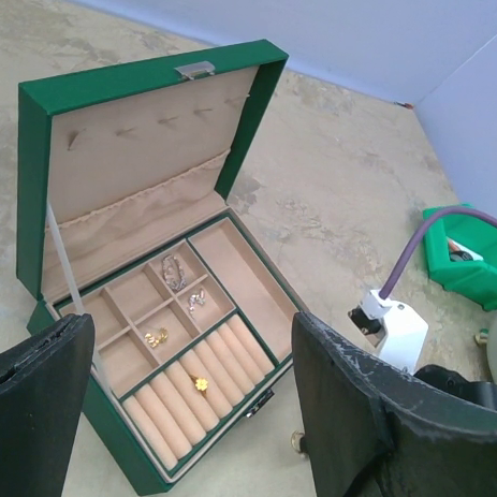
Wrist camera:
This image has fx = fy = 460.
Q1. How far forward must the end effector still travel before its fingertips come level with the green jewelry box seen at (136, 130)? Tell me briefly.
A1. Roughly 0.201 metres ahead of the tips.

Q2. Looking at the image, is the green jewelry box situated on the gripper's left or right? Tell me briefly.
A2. From what I can see, left.

